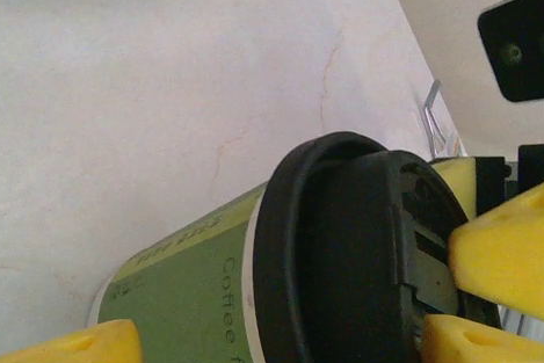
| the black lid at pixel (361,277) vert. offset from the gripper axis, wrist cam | up 1.4 cm |
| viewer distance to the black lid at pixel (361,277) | 9.1 cm |
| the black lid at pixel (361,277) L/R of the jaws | right |
